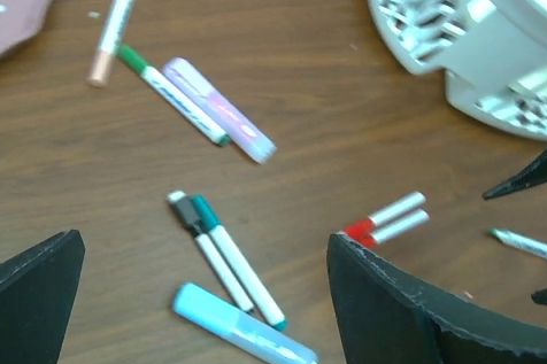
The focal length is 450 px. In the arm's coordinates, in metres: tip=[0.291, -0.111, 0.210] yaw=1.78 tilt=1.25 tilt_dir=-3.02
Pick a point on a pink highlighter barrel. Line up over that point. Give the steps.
Pink highlighter barrel: at (178, 70)
Going straight down, the gripper lands at: (140, 304)
Offset right in the image ≈ 0.017 m
Offset up in the image ≈ 0.193 m
Image right, in the arm's axes = (cos(yaw), sin(yaw)) = (cos(1.78), sin(1.78)) = (-0.208, 0.978)
Image up, in the arm's axes = (-sin(yaw), cos(yaw)) = (-0.978, -0.208)
Move = offset right × image right + offset up × image up = 0.017 × (-0.208, 0.978) + 0.193 × (-0.978, -0.208) = (-0.192, -0.024) m
Goal = tip + move = (0.291, -0.111) + (-0.192, -0.024) = (0.099, -0.135) m
Distance to move = √((-0.192)² + (-0.024)²) = 0.193 m
Lined up before the move (within 0.02 m)? 0.193 ≥ 0.02, so no
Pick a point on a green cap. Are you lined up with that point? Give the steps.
Green cap: at (201, 206)
Going straight down, the gripper lands at: (140, 304)
Offset right in the image ≈ 0.042 m
Offset up in the image ≈ 0.075 m
Image right, in the arm's axes = (cos(yaw), sin(yaw)) = (cos(1.78), sin(1.78)) = (-0.208, 0.978)
Image up, in the arm's axes = (-sin(yaw), cos(yaw)) = (-0.978, -0.208)
Move = offset right × image right + offset up × image up = 0.042 × (-0.208, 0.978) + 0.075 × (-0.978, -0.208) = (-0.082, 0.025) m
Goal = tip + move = (0.291, -0.111) + (-0.082, 0.025) = (0.209, -0.086) m
Distance to move = √((-0.082)² + 0.025²) = 0.086 m
Lined up (within 0.02 m)? 0.086 ≥ 0.02, so no
